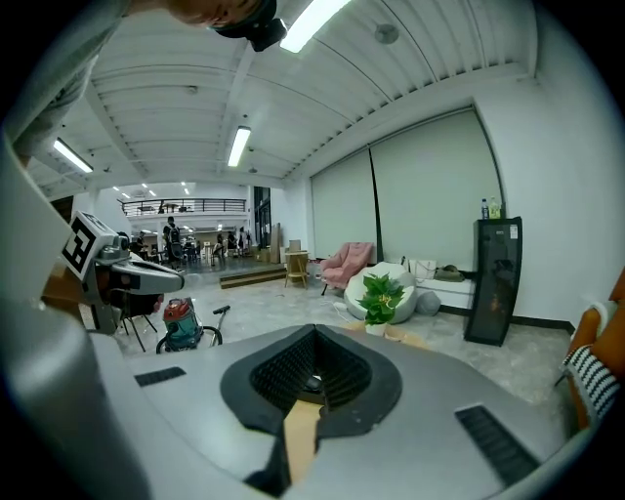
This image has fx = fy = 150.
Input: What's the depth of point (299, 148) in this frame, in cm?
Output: About 273.4 centimeters.
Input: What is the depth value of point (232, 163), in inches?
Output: Estimated at 93.2 inches.
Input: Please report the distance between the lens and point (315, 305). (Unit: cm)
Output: Around 208.6 centimeters.
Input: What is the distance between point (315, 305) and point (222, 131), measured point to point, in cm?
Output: I get 311.3 centimeters.
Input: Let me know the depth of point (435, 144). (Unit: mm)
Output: It's 1370 millimeters away.
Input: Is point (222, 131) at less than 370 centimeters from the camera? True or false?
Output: true
